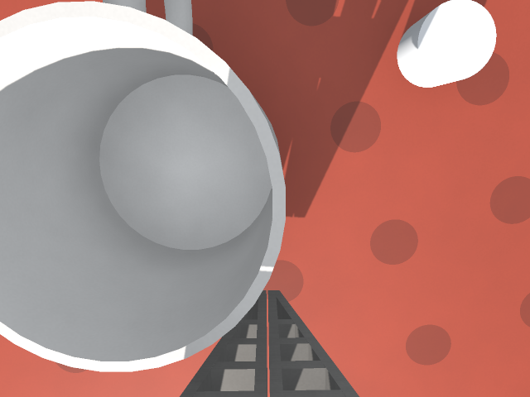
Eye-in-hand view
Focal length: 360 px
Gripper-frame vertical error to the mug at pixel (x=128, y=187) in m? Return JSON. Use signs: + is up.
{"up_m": 0.050}
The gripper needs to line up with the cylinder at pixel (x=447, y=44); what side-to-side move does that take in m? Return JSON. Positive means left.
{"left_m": -0.067}
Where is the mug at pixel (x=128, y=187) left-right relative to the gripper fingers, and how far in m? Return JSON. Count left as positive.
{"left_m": 0.065}
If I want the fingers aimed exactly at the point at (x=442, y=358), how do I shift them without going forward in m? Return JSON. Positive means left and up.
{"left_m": -0.090, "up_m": -0.040}
